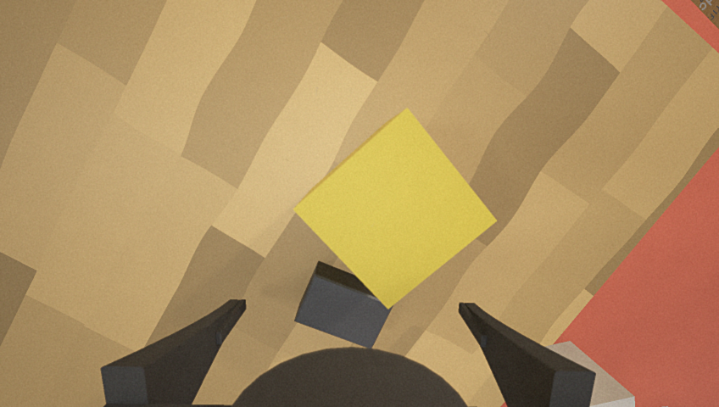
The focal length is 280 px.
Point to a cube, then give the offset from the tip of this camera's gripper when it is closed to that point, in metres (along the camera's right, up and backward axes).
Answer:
[395, 209], offset (0.015, 0.046, 0.042)

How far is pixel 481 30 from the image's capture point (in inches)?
4.98

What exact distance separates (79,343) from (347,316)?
141 mm

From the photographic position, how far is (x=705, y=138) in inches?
5.52

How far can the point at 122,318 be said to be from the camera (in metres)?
0.145

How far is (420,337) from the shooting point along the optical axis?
0.154 m

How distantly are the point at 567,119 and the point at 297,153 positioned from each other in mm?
130

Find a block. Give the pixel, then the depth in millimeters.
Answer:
(342, 306), 130 millimeters

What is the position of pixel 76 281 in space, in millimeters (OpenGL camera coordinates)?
(-140, -39, -140)

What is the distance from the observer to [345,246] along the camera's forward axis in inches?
3.66

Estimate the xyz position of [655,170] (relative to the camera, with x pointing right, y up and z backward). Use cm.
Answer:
(14.9, 1.6, -14.2)

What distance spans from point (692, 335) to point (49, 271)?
34.6cm

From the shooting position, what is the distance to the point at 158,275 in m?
0.141

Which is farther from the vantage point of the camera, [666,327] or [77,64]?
[666,327]

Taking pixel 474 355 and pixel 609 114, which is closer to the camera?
pixel 609 114

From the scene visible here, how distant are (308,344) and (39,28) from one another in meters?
0.186

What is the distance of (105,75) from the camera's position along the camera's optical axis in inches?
4.85

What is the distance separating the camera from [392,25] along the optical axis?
124 mm

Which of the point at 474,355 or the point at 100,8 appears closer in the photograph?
the point at 100,8
